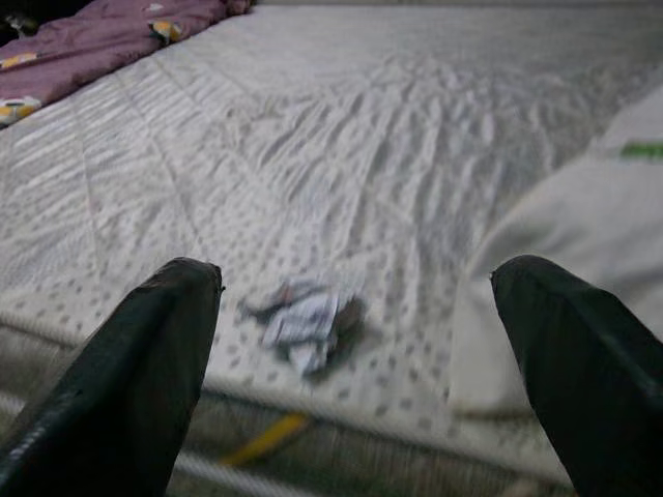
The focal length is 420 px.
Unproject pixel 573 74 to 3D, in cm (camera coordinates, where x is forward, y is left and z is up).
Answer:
(74.6, -43.4, 30.9)

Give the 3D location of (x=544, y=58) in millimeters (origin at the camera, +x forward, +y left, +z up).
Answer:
(818, -419, 369)

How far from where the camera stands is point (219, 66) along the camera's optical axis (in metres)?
0.889

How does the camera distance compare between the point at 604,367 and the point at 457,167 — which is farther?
the point at 457,167

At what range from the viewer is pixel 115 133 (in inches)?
26.11

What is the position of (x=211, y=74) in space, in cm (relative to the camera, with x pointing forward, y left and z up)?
(85.6, 24.1, 35.3)

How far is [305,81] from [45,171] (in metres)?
0.454

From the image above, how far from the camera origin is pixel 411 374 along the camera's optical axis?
29.7 cm

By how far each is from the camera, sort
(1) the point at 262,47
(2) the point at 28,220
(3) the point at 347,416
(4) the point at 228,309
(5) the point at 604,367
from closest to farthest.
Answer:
(5) the point at 604,367, (3) the point at 347,416, (4) the point at 228,309, (2) the point at 28,220, (1) the point at 262,47

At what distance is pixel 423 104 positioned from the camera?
0.673 meters

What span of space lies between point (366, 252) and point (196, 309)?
1.055 feet

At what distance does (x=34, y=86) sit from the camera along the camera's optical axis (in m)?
0.797

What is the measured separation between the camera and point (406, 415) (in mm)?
274

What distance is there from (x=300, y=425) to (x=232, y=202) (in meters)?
0.278

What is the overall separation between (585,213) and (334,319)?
172mm

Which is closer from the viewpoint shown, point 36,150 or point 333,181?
point 333,181

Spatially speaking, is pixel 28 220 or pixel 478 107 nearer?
pixel 28 220

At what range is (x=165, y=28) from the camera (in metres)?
1.056

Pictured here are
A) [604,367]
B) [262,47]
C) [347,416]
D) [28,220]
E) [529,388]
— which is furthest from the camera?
[262,47]

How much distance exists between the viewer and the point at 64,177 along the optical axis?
558 millimetres

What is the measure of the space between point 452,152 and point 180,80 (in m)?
0.584

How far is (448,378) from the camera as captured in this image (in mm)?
292

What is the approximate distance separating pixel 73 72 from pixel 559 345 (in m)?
1.023
